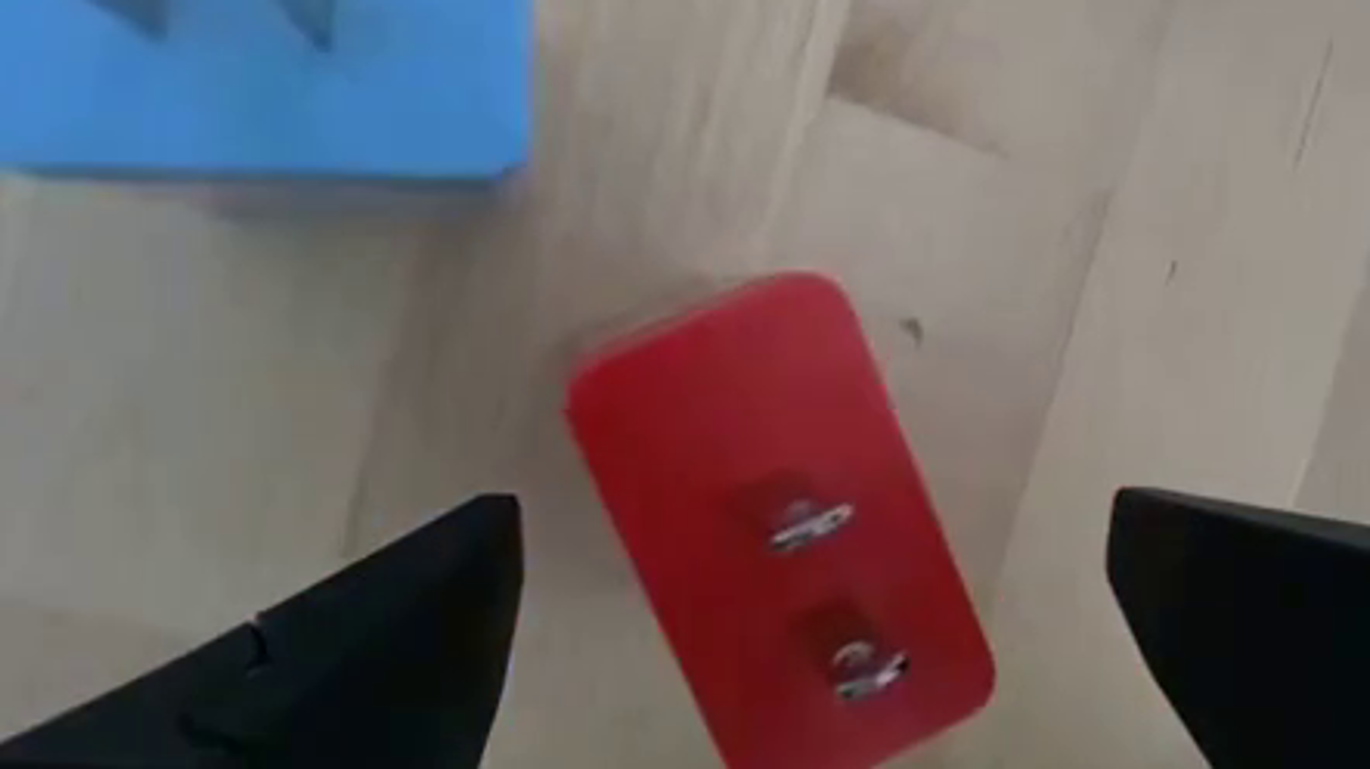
Operator: If every pixel's y is replaced by the image height minus y, which side of the blue block at (66,94) does the red block at (726,407) land on, right or left?
Robot: Right.
Operator: After turning the printed photo 180 degrees, which side of the blue block at (66,94) is the red block at (726,407) on, left or right?
Robot: Left.
Operator: Taking the top-left corner as the origin, which would have the maximum y pixel coordinate, the blue block at (66,94) or the red block at (726,407)?
Robot: The red block.
